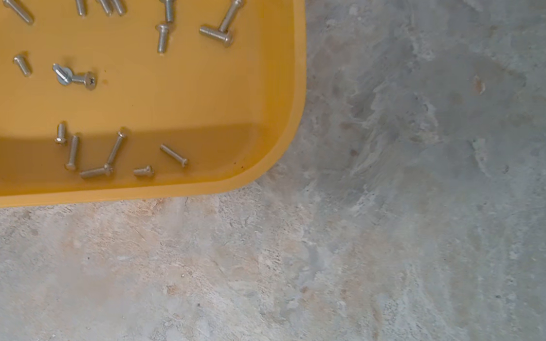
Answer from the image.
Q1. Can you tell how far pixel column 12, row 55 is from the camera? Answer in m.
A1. 0.219 meters

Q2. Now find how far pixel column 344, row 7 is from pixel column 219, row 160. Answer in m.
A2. 0.130 meters

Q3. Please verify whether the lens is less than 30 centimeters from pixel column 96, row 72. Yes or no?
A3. yes

